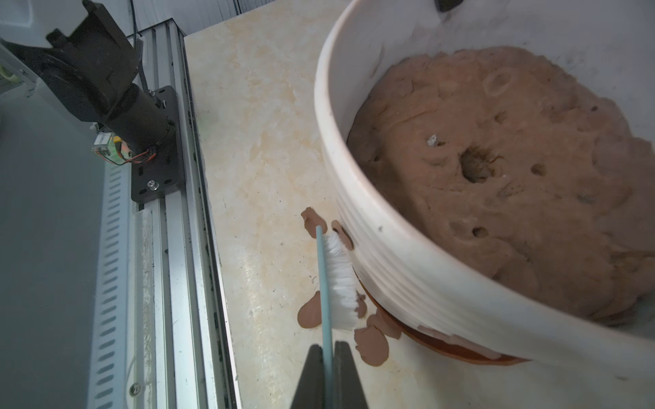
If you measured straight from the spot at (173, 79) to the spot at (302, 263) with a ruler, what would you get, in inches? Roughly is fine. Digits only. 16
Relative to the spot at (477, 202), how far back does the metal rail at (177, 247) sit, in inches? Roughly is fine. Digits only. 6
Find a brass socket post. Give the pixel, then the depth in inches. Not in the image.
